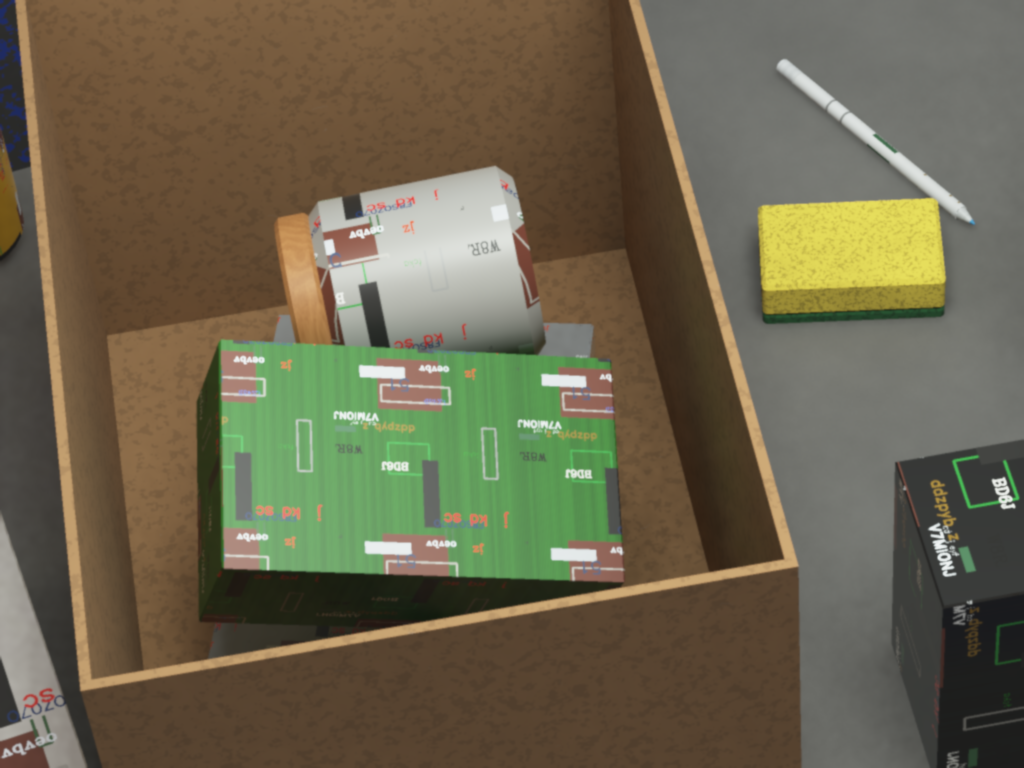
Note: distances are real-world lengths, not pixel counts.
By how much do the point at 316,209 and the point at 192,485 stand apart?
18.2cm

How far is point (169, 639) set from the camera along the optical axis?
1.484m

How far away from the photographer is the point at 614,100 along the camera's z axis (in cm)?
154.7

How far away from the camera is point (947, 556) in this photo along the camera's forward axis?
1.330 m

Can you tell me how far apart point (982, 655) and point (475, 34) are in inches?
14.59

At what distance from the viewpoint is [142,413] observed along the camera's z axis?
5.161 ft

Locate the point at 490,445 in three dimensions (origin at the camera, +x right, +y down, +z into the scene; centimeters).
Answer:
(-0.9, 2.5, 137.5)

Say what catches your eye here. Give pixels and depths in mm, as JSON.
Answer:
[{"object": "sponge", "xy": [851, 261], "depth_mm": 1573}, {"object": "pen", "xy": [874, 141], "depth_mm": 1651}]

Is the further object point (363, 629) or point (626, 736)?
point (363, 629)

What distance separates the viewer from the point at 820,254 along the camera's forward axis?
1.577 metres

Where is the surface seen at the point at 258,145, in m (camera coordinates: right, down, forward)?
(-0.115, -0.108, 1.532)

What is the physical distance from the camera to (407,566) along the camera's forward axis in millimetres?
1346

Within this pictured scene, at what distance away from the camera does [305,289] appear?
1397 mm

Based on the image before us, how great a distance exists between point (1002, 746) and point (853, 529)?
14.7cm

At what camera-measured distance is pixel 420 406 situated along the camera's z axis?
137.5 centimetres

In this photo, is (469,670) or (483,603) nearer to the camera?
(469,670)

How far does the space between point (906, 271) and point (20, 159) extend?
57.9 cm
